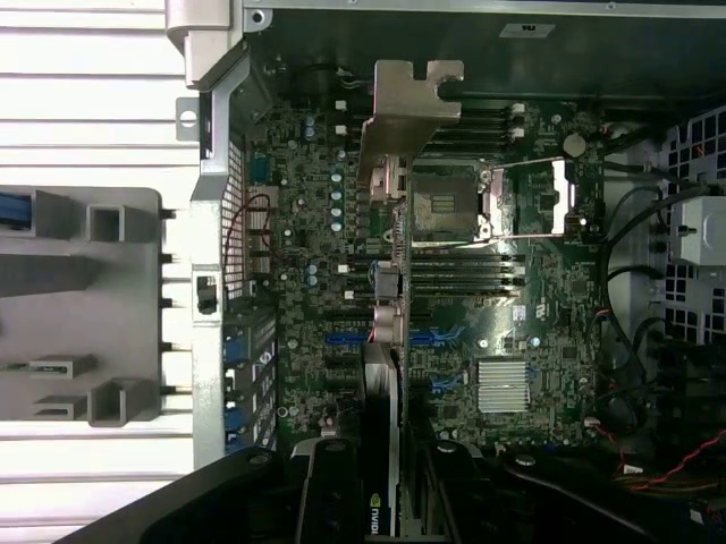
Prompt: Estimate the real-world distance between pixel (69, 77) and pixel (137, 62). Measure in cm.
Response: Estimated: 6.2 centimetres.

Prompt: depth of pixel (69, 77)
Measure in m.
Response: Somewhere near 0.391 metres.

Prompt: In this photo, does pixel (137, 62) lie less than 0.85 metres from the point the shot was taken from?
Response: Yes

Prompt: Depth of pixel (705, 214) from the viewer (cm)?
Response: About 30.8 centimetres from the camera.

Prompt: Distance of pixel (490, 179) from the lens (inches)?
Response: Around 14.9 inches.

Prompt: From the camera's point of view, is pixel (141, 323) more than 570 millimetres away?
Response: No

